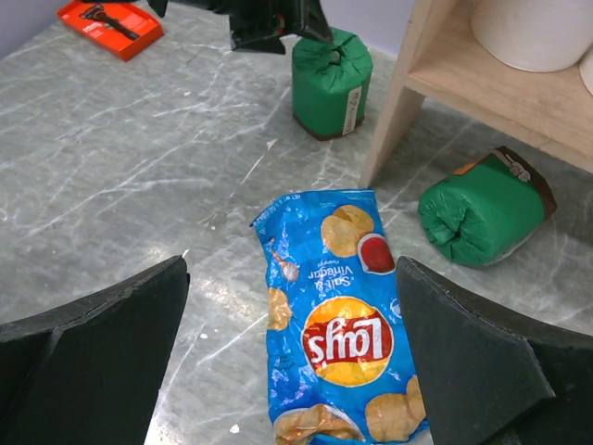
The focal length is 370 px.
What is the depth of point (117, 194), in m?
0.516
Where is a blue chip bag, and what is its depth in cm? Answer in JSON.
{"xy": [343, 380], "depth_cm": 38.3}
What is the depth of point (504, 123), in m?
0.320
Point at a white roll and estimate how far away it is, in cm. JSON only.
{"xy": [540, 36], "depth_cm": 31.4}
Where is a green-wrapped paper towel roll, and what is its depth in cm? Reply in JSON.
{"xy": [332, 73], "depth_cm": 47.2}
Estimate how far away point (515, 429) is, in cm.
6.9
